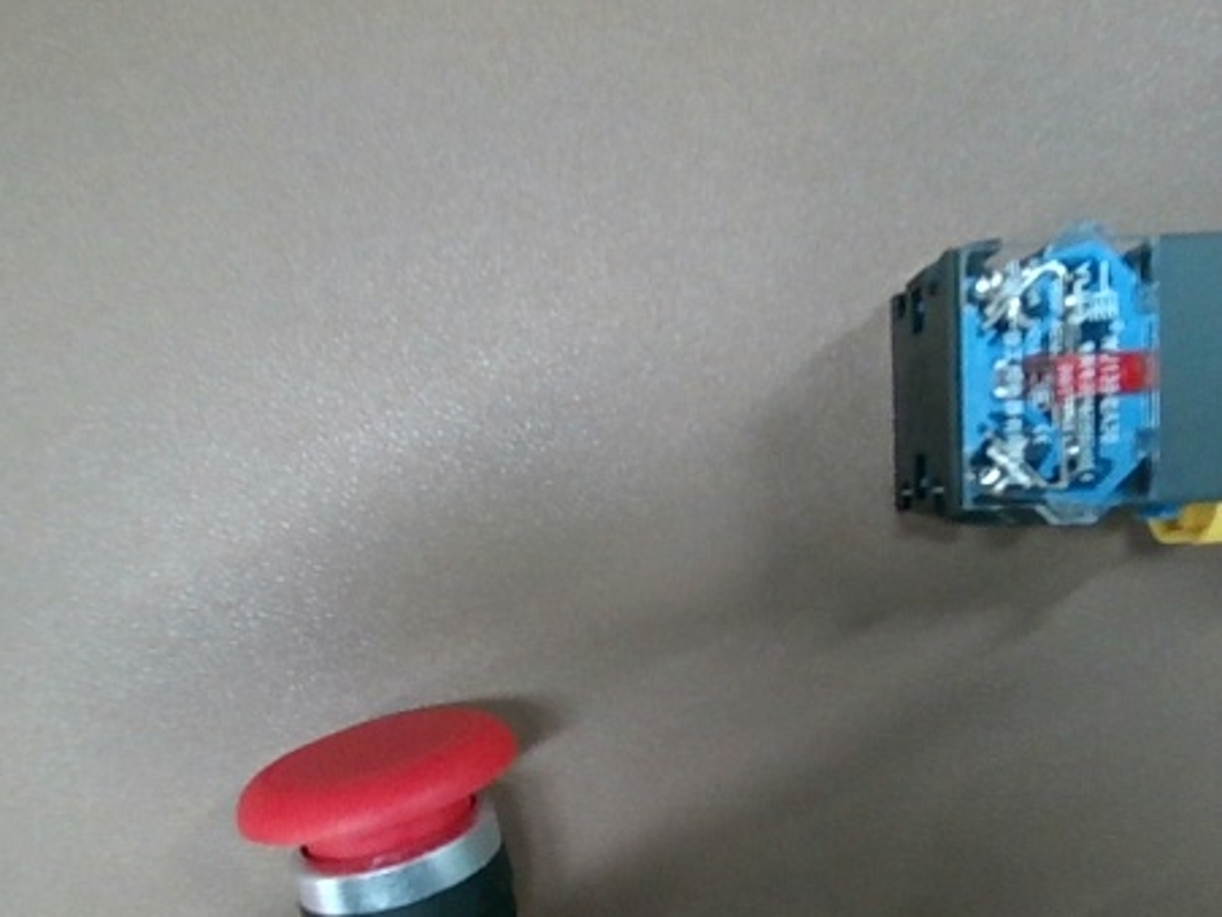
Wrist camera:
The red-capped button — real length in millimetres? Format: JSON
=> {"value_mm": 39}
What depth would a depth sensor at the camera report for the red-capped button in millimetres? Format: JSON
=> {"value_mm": 136}
